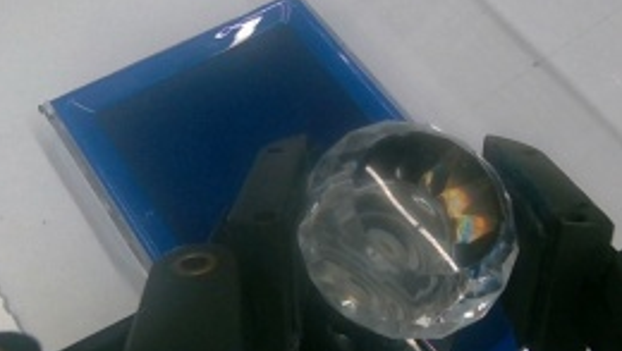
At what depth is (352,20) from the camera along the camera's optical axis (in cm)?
19.5

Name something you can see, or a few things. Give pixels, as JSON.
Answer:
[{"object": "clear faceted knob", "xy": [410, 223]}]

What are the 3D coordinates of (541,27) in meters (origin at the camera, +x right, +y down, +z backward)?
(0.094, -0.060, -0.203)

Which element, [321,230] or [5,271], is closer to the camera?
[321,230]

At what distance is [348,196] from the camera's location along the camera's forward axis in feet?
0.28

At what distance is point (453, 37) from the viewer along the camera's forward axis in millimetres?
196

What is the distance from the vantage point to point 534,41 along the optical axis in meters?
0.20

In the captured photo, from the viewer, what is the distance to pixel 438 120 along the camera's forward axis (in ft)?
0.59

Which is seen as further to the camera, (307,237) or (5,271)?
(5,271)

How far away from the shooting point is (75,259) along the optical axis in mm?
147

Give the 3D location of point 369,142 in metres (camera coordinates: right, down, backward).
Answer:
(0.010, -0.006, -0.088)

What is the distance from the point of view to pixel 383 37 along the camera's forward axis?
19.3cm

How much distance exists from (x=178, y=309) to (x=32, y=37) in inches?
5.87

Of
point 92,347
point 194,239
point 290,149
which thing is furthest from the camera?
point 194,239

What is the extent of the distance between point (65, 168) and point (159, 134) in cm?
3.2

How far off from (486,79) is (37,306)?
16.0cm

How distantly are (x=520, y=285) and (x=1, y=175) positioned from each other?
0.472 feet

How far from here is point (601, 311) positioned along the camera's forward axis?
0.07 meters
